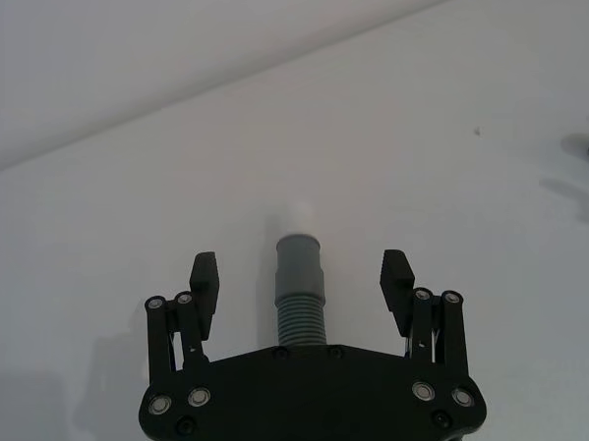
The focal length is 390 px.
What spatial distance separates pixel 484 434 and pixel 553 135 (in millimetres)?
234

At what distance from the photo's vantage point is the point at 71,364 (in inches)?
8.12

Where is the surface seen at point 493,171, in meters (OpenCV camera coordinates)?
(0.143, -0.035, 0.280)

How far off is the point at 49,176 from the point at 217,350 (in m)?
0.194

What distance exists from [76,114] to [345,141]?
218 millimetres

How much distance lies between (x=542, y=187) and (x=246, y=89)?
0.246 meters

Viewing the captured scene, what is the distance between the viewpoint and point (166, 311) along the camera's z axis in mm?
139

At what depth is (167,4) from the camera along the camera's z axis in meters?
0.286

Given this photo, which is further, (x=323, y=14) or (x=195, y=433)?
(x=323, y=14)

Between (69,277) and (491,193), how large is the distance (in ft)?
0.928

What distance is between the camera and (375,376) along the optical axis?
101 mm

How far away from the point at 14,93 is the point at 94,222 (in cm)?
11.3

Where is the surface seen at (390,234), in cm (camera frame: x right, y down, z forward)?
(6.2, 0.9, 25.0)

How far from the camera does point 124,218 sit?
0.263 metres

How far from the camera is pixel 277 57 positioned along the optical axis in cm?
37.1

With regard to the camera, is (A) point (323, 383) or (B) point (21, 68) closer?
(A) point (323, 383)

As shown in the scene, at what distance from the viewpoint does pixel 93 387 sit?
200mm

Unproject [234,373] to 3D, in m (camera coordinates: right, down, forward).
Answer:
(-0.016, 0.040, 0.101)

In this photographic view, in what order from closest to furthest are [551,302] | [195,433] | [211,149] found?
[195,433]
[551,302]
[211,149]

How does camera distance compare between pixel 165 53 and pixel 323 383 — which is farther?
pixel 165 53

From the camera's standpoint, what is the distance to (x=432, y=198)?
0.267 meters

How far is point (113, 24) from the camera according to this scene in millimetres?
274

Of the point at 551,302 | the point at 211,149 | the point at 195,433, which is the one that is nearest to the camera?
the point at 195,433
